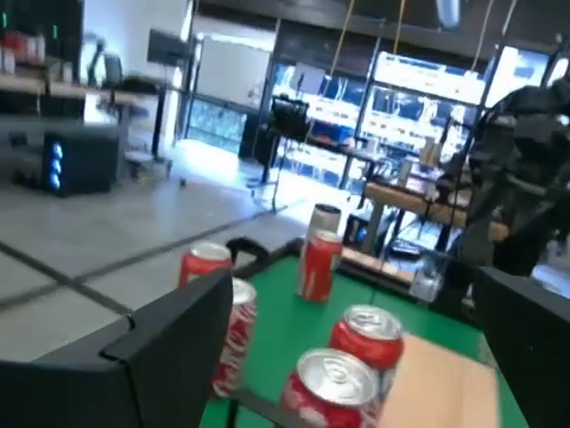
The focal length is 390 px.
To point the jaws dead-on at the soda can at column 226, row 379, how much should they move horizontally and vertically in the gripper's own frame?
You'd move 11.2 centimeters to the left and 25.4 centimeters down.
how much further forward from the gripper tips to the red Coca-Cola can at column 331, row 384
Roughly 9.8 centimeters.
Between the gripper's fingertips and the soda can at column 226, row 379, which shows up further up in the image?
The gripper's fingertips are further up in the image.
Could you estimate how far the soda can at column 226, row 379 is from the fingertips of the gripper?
That's about 36.5 centimeters.
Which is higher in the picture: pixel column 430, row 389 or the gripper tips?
The gripper tips are higher in the picture.
